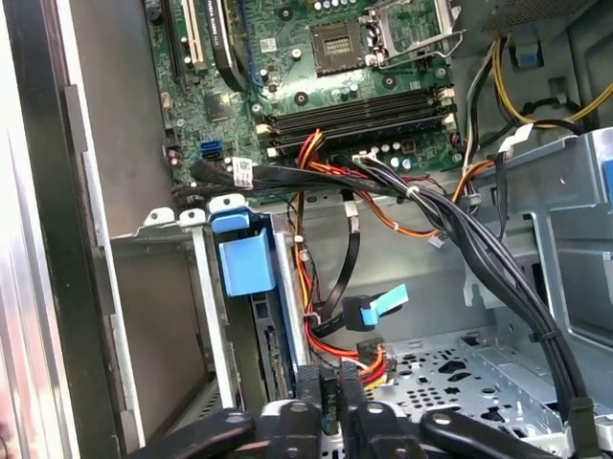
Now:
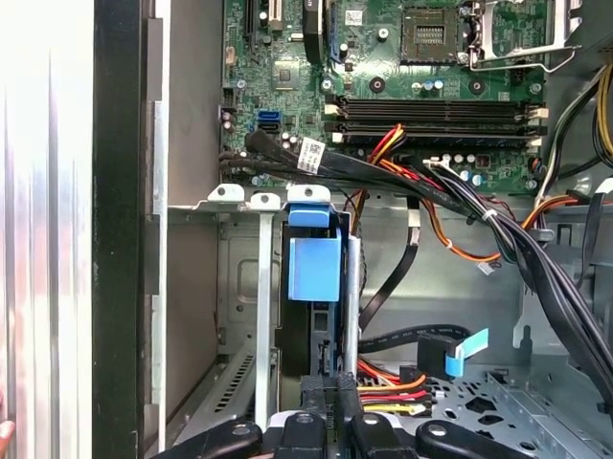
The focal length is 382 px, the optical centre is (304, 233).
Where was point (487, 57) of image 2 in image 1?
[391, 55]
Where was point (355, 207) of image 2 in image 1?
[296, 209]
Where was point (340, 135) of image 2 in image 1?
[273, 149]
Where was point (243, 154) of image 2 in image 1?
[193, 184]
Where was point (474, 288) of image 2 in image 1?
[432, 262]
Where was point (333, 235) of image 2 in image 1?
[259, 234]
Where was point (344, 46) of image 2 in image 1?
[263, 71]
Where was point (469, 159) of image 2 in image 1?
[395, 146]
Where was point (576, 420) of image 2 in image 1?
[536, 360]
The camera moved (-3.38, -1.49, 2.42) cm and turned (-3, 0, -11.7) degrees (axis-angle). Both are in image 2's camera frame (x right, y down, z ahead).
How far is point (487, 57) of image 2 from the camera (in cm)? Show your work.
Match in image 1: (391, 55)
Lens distortion: small
With the camera's turn undone = (391, 55) rotated by (3, 0, 11.7) degrees = (430, 52)
Shift in x = 430 - 487 = -57 px
Pixels from centre = 430 - 304 = 126 px
Depth = (focal length × move right - pixels from centre × move ahead) / shift = (382 × (-3.38) - 126 × 2.42) / (-57) = (-1291.16 - 304.92) / (-57) = -1596.08 / (-57) = 28.0 cm
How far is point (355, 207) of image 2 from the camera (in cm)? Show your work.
Match in image 1: (296, 209)
Lens distortion: small
With the camera's turn undone = (296, 209) rotated by (3, 0, 11.7) degrees = (303, 188)
Shift in x = 303 - 355 = -52 px
Pixels from centre = 303 - 304 = -1 px
Depth = (focal length × move right - pixels from centre × move ahead) / shift = (382 × (-3.38) - (-1) × 2.42) / (-52) = (-1291.16 - (-2.42)) / (-52) = -1288.74 / (-52) = 24.8 cm
